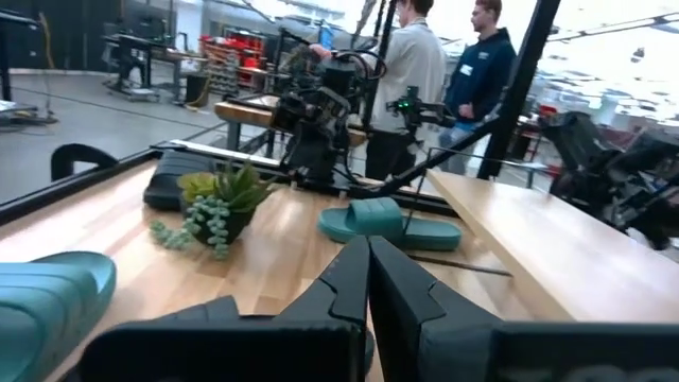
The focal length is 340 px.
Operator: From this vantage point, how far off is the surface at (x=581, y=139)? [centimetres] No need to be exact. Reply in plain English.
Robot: The surface at (x=581, y=139) lies at roughly 81 cm from the camera.
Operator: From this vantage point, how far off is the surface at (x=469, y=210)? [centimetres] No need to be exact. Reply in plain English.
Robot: The surface at (x=469, y=210) lies at roughly 34 cm from the camera.
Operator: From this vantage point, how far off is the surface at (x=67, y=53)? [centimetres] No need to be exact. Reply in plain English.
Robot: The surface at (x=67, y=53) lies at roughly 432 cm from the camera.
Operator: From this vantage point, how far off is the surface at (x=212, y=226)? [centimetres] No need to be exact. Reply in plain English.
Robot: The surface at (x=212, y=226) lies at roughly 43 cm from the camera.
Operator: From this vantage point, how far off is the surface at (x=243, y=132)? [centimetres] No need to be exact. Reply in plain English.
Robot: The surface at (x=243, y=132) lies at roughly 197 cm from the camera.
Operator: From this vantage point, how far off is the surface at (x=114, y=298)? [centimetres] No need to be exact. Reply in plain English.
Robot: The surface at (x=114, y=298) lies at roughly 34 cm from the camera.
